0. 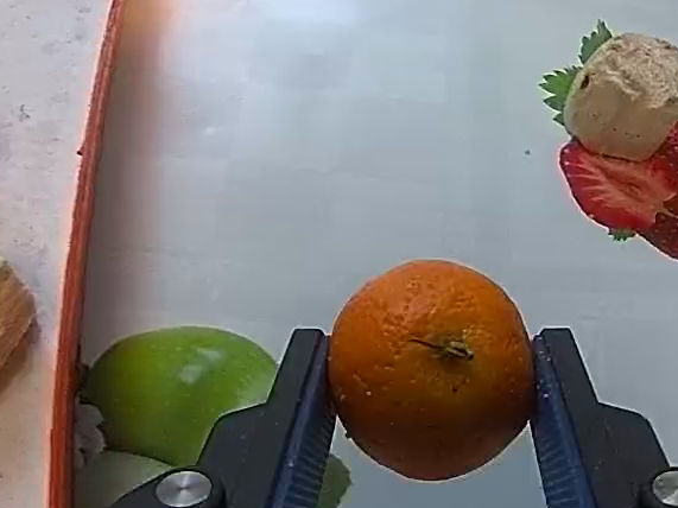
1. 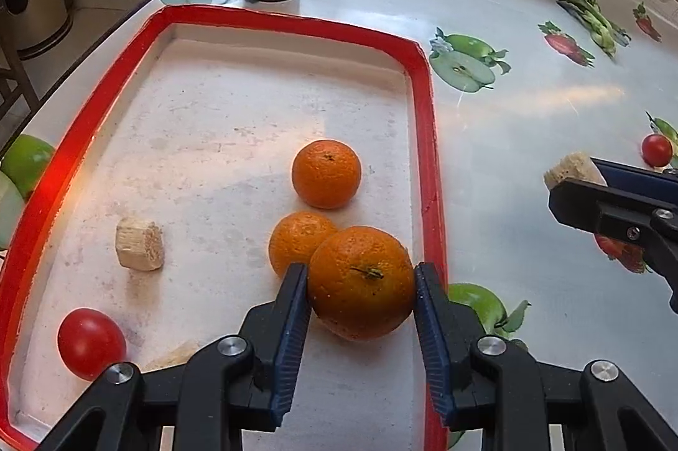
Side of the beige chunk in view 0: right.
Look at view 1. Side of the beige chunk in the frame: left.
